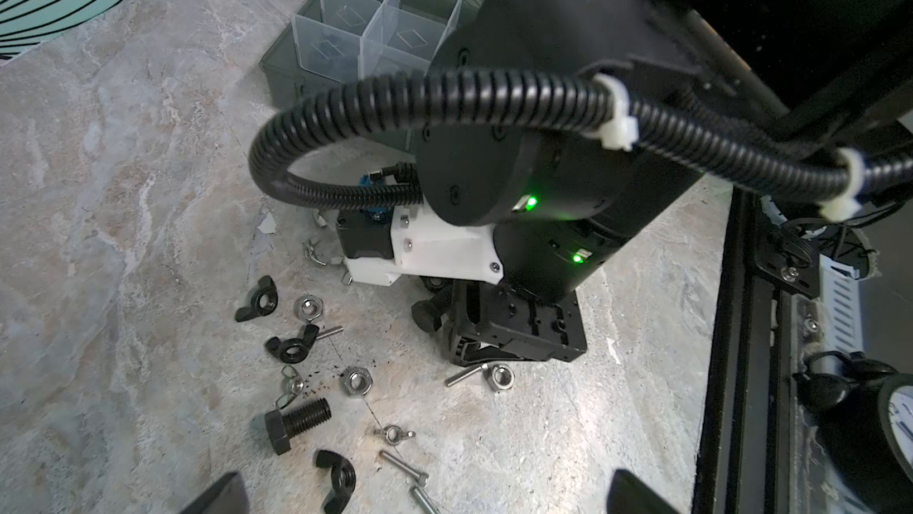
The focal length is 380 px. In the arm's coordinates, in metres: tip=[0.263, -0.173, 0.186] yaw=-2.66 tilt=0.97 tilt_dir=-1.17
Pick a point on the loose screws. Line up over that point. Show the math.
Loose screws: at (429, 513)
Going straight down, the gripper lands at: (398, 483)
Gap right in the image ≈ 0.021 m
Gap up in the image ≈ -0.016 m
Image right, in the arm's axes = (cos(yaw), sin(yaw)) = (cos(-2.66), sin(-2.66)) = (-0.886, -0.463)
Image up, in the arm's axes = (-sin(yaw), cos(yaw)) = (0.463, -0.886)
Move = gap right × image right + gap up × image up = 0.021 × (-0.886, -0.463) + (-0.016) × (0.463, -0.886) = (-0.026, 0.004) m
Goal = tip + move = (0.263, -0.173) + (-0.026, 0.004) = (0.237, -0.169) m
Length of the move = √((-0.026)² + 0.004²) = 0.026 m
Lined up before the move (within 0.02 m)? 0.026 ≥ 0.02, so no
